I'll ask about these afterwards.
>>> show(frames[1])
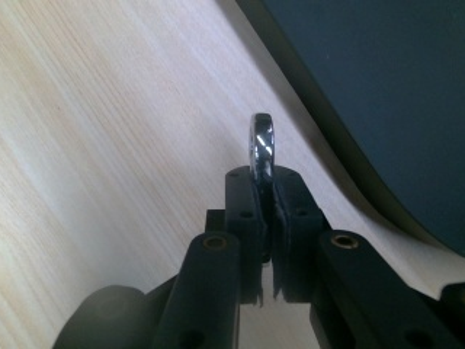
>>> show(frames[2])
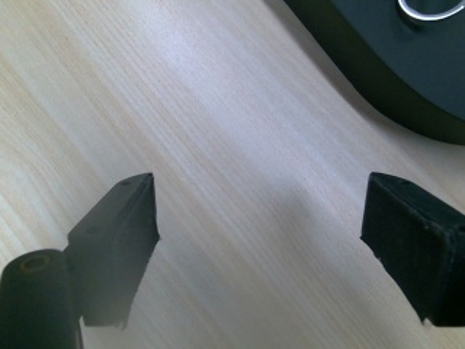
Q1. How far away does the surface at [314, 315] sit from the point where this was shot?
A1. approx. 143 millimeters

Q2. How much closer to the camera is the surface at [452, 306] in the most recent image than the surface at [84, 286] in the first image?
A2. 73 millimeters

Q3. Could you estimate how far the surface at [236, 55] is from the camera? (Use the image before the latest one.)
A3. approx. 142 millimeters

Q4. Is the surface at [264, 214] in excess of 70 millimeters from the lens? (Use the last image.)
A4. yes

